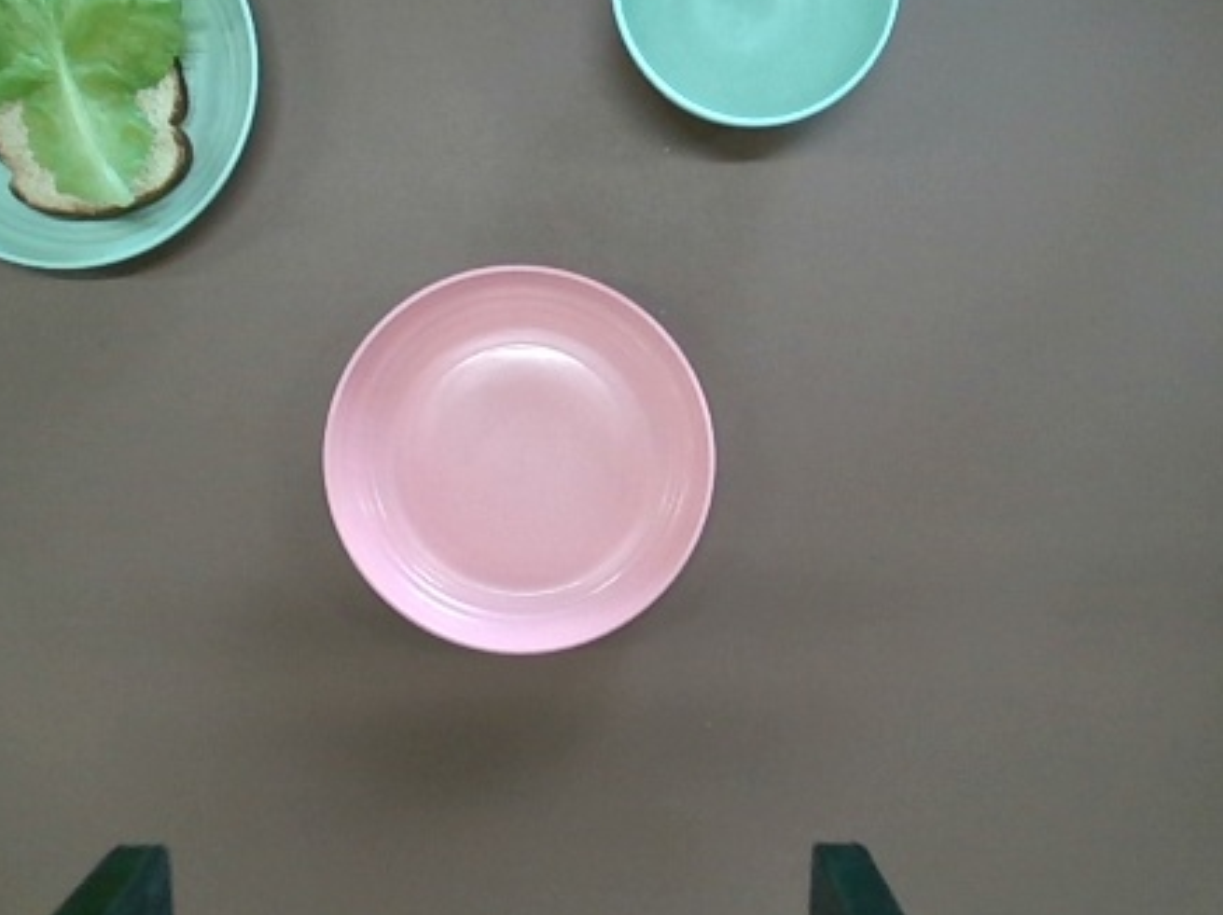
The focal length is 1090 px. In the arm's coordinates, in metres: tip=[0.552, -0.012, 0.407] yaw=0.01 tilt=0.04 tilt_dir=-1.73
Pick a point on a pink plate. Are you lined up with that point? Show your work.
Pink plate: pixel (519, 446)
Spot straight below the gripper: (549, 480)
Error right in the picture: about -0.016 m
Error up in the picture: about 0.019 m
Picture right, in the arm's axes = (cos(yaw), sin(yaw)) = (cos(0.01), sin(0.01)) = (1.000, 0.010)
Picture up, in the arm's axes = (-sin(yaw), cos(yaw)) = (-0.010, 1.000)
Move = error right * picture right + error up * picture up = -0.016 * (1.000, 0.010) + 0.019 * (-0.010, 1.000) = (-0.016, 0.019) m
Goal = tip + move = (0.552, -0.012) + (-0.016, 0.019) = (0.536, 0.007) m
Distance to move = sqrt((-0.016)^2 + 0.019^2) = 0.025 m
Lined up (within 0.02 m)? 0.025 >= 0.02, so no
